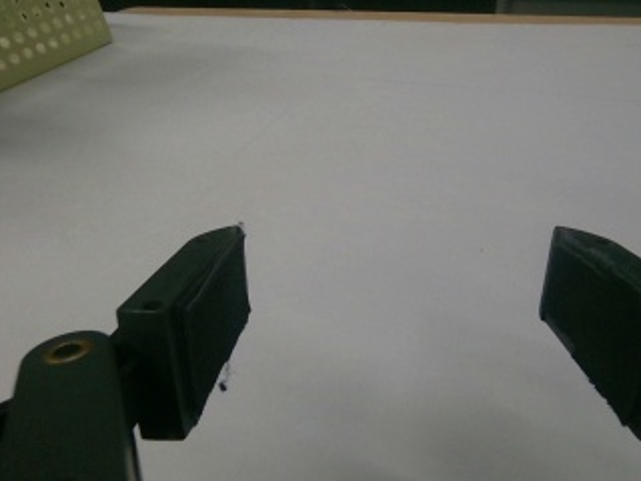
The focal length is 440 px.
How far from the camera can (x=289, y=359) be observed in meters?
0.173

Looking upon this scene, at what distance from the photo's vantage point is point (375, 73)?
1.201 feet

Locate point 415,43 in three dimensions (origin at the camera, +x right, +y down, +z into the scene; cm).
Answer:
(9.1, -18.8, 40.7)

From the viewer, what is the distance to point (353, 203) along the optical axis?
0.239m

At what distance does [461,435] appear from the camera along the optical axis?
0.140 metres

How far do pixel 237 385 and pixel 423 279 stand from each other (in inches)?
3.51

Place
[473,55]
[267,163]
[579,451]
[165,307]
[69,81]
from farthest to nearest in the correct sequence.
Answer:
[69,81]
[473,55]
[267,163]
[579,451]
[165,307]

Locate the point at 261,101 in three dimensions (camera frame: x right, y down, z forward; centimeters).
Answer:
(-4.7, -11.2, 35.5)

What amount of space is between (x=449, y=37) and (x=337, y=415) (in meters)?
0.380

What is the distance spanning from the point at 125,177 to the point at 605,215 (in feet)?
0.934

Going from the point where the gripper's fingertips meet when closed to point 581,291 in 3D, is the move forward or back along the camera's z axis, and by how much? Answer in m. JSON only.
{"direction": "back", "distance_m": 0.028}

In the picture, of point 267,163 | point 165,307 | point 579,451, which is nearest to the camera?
point 165,307

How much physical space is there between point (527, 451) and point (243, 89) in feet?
1.120

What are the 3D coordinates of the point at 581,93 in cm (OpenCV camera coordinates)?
(18.5, -10.5, 29.2)

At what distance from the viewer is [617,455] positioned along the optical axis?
12.7 cm

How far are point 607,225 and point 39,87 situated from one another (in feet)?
1.646

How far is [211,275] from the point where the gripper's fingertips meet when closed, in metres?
0.051

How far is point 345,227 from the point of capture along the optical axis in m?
0.226

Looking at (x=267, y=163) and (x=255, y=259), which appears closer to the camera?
(x=255, y=259)

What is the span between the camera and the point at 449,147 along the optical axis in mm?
266

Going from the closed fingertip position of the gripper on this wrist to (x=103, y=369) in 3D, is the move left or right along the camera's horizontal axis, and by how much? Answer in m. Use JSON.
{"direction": "left", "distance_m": 0.047}

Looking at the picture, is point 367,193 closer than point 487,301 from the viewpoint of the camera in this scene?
No

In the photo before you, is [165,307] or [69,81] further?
[69,81]

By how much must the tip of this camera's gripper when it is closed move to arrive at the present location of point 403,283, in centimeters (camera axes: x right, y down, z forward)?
(1.8, 1.3, 8.0)

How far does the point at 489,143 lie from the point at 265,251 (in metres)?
0.154

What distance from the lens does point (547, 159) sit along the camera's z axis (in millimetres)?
243

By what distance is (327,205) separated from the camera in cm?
24.1
